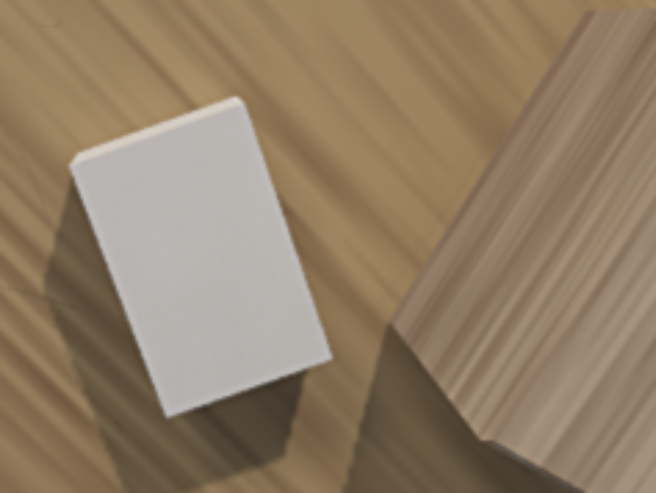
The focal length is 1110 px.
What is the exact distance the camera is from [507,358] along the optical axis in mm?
169

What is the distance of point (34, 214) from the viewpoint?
0.215 meters

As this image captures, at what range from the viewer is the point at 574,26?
8.78 inches

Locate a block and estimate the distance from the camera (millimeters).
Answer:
[200, 256], 201 millimeters

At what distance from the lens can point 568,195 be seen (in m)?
0.181

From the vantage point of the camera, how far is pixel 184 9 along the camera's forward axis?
0.694ft

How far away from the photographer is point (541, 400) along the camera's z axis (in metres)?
0.162

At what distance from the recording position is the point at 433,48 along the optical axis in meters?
0.220
